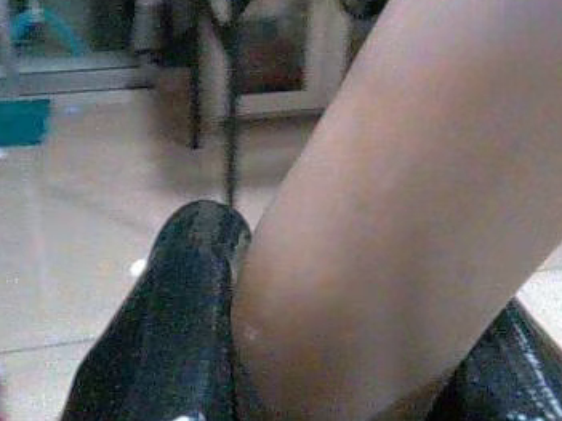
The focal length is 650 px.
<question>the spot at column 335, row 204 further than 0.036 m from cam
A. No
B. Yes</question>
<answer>B</answer>
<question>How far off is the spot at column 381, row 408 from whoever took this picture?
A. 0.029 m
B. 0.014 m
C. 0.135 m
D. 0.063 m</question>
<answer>D</answer>
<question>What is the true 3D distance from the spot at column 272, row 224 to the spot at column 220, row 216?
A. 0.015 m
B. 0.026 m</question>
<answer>A</answer>
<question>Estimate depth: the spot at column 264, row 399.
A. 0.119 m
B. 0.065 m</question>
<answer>B</answer>
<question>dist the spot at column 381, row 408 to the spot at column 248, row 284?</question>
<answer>0.017 m</answer>
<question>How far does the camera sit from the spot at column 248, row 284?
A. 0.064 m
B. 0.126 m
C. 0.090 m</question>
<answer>A</answer>
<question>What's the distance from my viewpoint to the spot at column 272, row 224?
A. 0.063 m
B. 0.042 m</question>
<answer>A</answer>
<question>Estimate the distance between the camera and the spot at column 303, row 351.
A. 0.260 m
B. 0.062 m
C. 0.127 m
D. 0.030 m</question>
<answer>B</answer>
